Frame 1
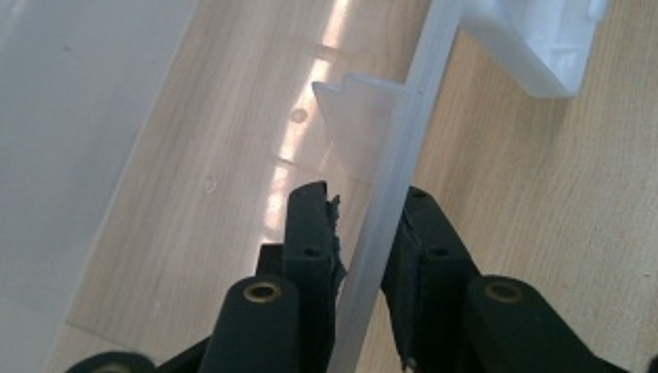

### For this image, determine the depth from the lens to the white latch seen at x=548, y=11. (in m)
0.124 metres

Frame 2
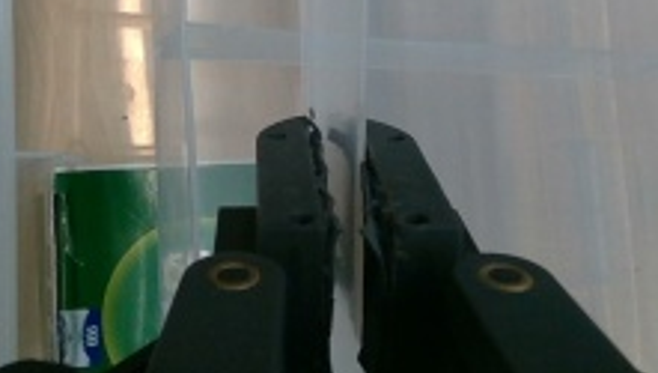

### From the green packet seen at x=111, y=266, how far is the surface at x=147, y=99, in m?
0.106 metres

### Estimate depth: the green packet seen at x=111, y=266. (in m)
0.173 metres

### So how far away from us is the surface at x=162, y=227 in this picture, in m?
0.183 metres

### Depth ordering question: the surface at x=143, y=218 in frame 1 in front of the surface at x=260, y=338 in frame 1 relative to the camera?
No

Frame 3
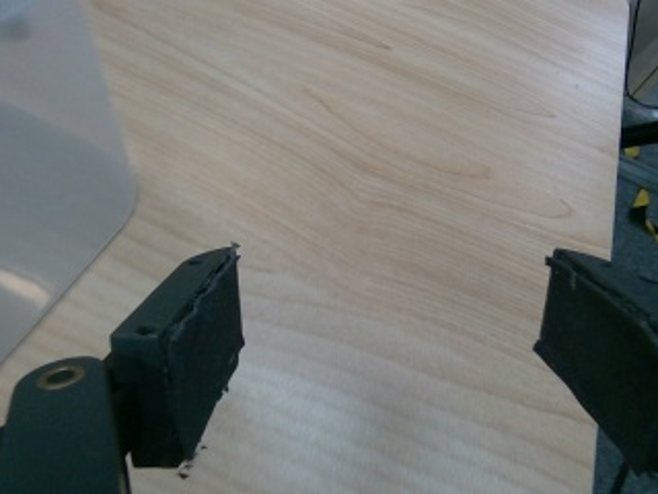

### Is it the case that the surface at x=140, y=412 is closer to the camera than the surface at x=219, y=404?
Yes

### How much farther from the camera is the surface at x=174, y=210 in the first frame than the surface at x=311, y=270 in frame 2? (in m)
0.108 metres

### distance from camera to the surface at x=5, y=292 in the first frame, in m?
0.186 metres

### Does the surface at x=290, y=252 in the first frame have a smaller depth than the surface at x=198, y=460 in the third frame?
Yes

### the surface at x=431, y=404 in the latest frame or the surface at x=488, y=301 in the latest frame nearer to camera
The surface at x=431, y=404 in the latest frame

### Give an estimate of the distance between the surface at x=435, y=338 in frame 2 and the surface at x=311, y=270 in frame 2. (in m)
0.017 metres

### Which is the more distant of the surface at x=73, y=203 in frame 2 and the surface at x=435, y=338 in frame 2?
The surface at x=73, y=203 in frame 2

